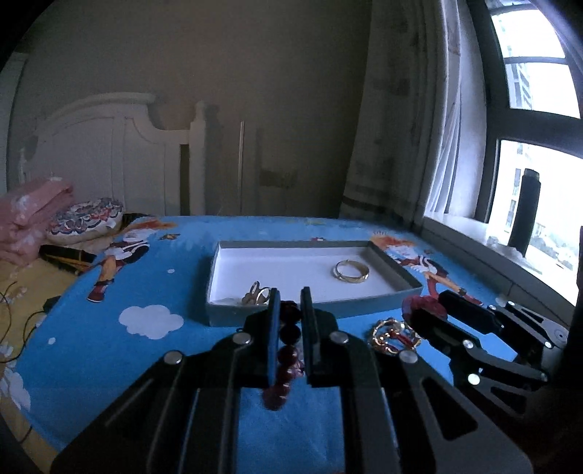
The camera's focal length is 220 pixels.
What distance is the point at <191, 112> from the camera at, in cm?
86.5 cm

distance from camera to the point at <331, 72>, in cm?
90.0 cm

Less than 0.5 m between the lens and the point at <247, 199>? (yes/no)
no

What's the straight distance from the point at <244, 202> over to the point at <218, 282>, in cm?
80.6 cm

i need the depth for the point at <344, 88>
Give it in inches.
37.1 in

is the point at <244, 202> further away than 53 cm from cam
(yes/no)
yes

